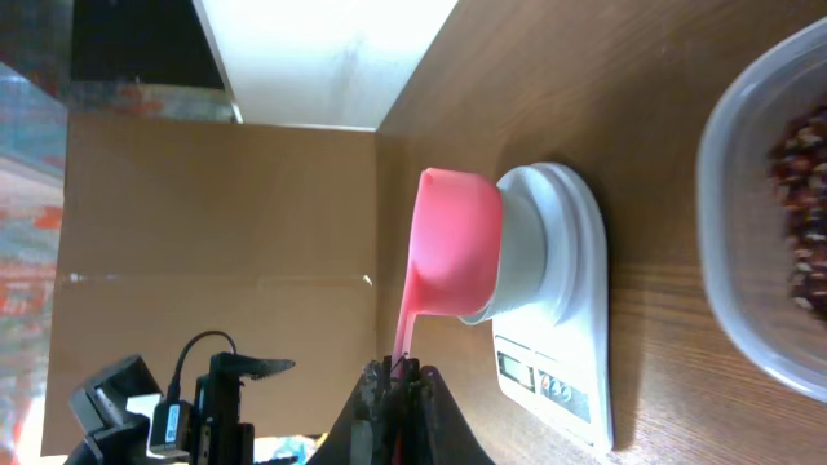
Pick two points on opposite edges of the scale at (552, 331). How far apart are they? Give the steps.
Real span ≈ 21.7 cm
Edge pixels: (545, 164), (553, 426)
Apparent span = √((553 - 545)² + (426 - 164)²) = 262 px
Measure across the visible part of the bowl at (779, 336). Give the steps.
Real span ≈ 10.4 cm
Edge pixels: (761, 57), (761, 367)
Apparent span = 367 - 57 = 310 px
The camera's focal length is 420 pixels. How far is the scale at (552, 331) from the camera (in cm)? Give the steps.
Depth = focal length · real span / apparent span = 420 · 21.7 / 262 = 34.8 cm
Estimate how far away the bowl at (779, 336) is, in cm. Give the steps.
Depth = focal length · real span / apparent span = 420 · 10.4 / 310 = 14.1 cm
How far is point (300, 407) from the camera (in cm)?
108.4
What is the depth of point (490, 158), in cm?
50.2
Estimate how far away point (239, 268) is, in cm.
106.7
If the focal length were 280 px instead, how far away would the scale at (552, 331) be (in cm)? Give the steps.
Depth = focal length · real span / apparent span = 280 · 21.7 / 262 = 23.2 cm
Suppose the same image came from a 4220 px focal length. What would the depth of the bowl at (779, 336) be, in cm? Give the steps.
Depth = focal length · real span / apparent span = 4220 · 10.4 / 310 = 141.6 cm
